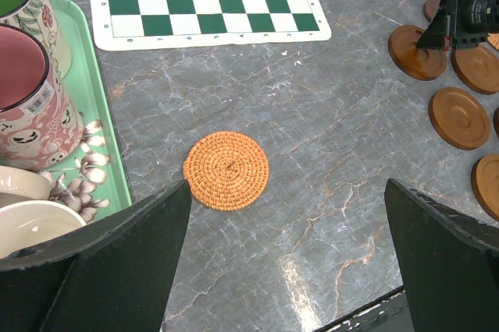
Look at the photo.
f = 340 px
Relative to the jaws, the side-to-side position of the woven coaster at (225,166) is 7.5 cm to the left.
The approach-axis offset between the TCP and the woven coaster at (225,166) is 15.4 cm.
